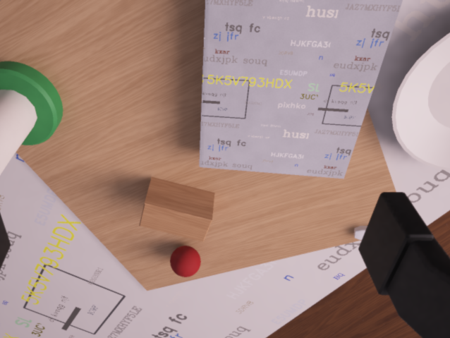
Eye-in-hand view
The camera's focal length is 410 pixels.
how far is the book away from the gripper tips
A) 10 inches B) 6 inches
Answer: A
Please estimate the fingertips' distance from the ball.
A) 16 inches B) 11 inches
Answer: A
Do I correct left or right to get aligned with the spot at pixel <274, 54>?
A) right B) left
Answer: A
How much left-right adjustment before the fingers are lined up with the spot at pixel <278, 255>?
A) left 5 inches B) right 5 inches
Answer: B
By how much should the gripper move forward to bring its tips level with the block?
A) 10 inches B) 5 inches
Answer: A
The gripper tips — how far from the spot at pixel <124, 180>?
A) 5 inches B) 10 inches C) 15 inches D) 7 inches
Answer: C
Along the line the hand is pointing, how far ahead of the fingertips does the spot at pixel <278, 255> lie?
A) 11 inches B) 7 inches
Answer: A
